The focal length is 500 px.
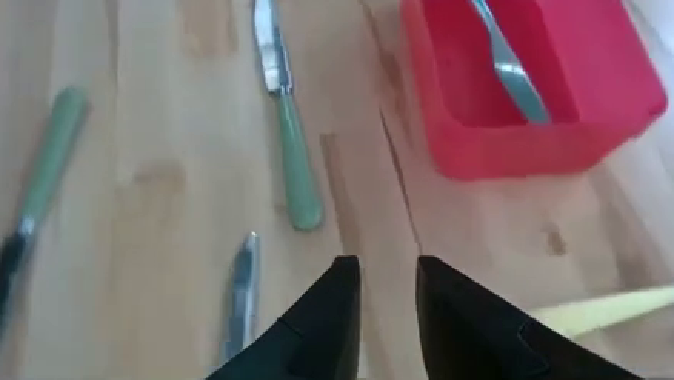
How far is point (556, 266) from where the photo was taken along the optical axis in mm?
289

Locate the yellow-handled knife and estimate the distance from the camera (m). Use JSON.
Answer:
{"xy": [662, 297], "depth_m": 0.272}

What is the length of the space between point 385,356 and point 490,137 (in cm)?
13.2

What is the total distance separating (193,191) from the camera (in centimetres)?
31.3

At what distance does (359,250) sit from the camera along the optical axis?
0.964 ft

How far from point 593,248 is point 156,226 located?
0.858 ft

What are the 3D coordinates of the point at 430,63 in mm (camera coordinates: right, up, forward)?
(55, 74, 294)

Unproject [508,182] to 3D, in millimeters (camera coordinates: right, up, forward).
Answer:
(109, 5, 315)

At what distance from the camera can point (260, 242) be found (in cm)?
29.7

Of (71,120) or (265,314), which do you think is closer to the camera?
(265,314)

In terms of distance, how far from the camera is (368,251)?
29.3cm

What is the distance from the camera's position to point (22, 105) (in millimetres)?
345

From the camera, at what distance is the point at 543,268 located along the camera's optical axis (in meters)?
0.288

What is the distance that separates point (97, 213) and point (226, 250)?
0.084 metres

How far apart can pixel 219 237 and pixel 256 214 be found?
26 millimetres

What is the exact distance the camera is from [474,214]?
0.305 m

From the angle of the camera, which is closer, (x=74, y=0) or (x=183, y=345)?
(x=183, y=345)

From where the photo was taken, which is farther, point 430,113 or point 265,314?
point 430,113
